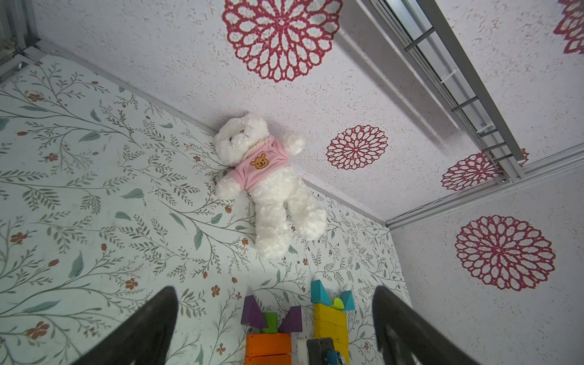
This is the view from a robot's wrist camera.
> Need the closer of pixel column 230, row 206 and pixel column 476, row 283 to the camera.
Pixel column 230, row 206 sits closer.
> Need the closer of pixel column 420, row 264 and pixel column 134, row 197 to the camera.
Pixel column 134, row 197 sits closer.
> Estimate the distance between the camera and pixel column 231, row 18.
About 36.3 centimeters.
> Would you say pixel column 330, row 59 lies more than 63 centimeters from where the camera is? True or false?
false
> What's the straight distance from pixel column 59, row 50 over to pixel column 476, row 283?
That's roughly 120.9 centimeters.
> If I'm looking through this camera, how far away is pixel column 59, row 50?
It's about 39.5 centimeters away.
> What's the length of the vector from pixel column 134, row 197 to pixel column 230, row 206?
Best guess: 17.2 centimeters.
